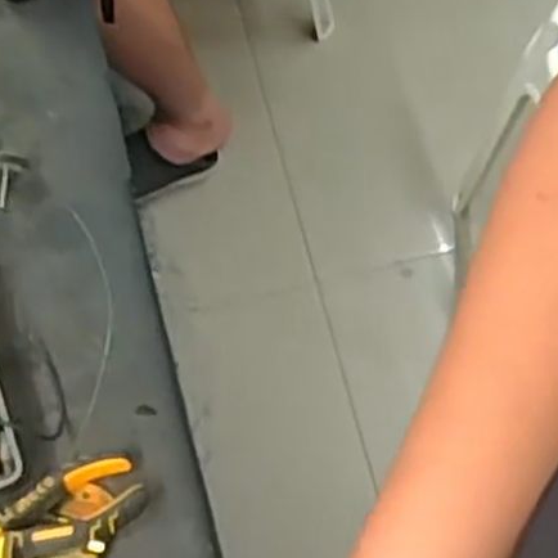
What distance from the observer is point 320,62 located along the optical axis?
1677 millimetres

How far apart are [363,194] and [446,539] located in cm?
127.4

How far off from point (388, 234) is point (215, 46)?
0.436m

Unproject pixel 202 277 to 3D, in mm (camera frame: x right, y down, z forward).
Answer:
(-118, -3, 1508)

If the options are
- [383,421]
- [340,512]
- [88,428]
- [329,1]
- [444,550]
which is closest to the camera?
[444,550]

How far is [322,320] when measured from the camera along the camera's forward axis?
1.510 metres

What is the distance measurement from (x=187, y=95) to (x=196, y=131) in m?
0.064

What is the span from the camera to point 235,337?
147.6cm

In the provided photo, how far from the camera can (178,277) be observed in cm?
150.0

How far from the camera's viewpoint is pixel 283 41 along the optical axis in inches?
66.85

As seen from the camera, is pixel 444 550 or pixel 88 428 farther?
pixel 88 428

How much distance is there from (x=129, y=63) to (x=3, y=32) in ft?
2.109

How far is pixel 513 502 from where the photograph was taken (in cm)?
34.4

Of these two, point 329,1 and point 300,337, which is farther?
point 329,1

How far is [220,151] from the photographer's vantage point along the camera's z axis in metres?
1.559

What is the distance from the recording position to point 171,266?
1502 millimetres

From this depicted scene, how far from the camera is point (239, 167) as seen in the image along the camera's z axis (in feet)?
5.126

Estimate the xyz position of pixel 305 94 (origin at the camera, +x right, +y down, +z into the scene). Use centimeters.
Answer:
(4.8, -32.0, 164.8)

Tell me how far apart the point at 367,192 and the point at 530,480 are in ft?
4.157

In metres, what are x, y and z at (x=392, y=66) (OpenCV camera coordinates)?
(0.207, -0.383, 1.694)

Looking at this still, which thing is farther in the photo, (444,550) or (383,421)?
(383,421)

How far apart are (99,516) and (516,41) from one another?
56.09 inches

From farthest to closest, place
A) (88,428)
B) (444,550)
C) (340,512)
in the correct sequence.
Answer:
(340,512) → (88,428) → (444,550)
